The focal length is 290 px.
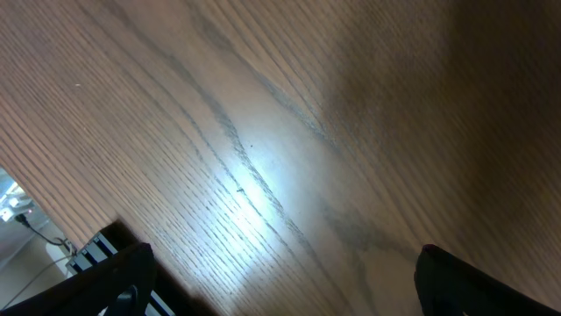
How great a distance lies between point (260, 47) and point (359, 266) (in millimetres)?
195

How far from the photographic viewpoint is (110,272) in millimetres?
75

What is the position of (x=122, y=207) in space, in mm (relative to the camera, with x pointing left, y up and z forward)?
(150, -46, 265)

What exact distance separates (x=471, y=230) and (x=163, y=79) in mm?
274

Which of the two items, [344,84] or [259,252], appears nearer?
[344,84]

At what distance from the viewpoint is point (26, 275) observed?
1163 millimetres

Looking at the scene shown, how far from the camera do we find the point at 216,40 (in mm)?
223

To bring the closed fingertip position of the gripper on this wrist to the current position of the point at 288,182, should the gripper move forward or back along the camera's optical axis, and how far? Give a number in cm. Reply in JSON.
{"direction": "forward", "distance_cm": 14.0}

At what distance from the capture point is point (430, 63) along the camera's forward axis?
0.663 ft

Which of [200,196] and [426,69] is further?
[200,196]

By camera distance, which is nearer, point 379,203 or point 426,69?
point 426,69

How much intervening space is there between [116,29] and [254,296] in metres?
0.26

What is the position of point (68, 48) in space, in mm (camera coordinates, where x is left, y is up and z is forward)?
(185, 95, 244)

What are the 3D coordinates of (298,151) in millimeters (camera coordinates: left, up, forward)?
(-13, 6, 229)

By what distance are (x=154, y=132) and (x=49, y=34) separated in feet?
0.41

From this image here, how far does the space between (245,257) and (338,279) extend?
0.08 metres

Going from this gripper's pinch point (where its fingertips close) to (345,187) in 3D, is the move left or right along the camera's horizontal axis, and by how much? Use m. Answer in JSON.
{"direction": "right", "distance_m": 0.052}

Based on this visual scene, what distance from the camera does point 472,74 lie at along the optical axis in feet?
0.65

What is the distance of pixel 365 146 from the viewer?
0.22m

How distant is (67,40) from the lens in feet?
0.80

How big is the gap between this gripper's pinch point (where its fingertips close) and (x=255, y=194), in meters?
0.15

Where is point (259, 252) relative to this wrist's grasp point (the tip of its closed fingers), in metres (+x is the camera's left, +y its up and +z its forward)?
(0.020, -0.049, 0.156)

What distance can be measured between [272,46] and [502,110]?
0.568ft

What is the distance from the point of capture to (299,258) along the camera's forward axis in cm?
24.6

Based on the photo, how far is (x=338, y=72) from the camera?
213mm
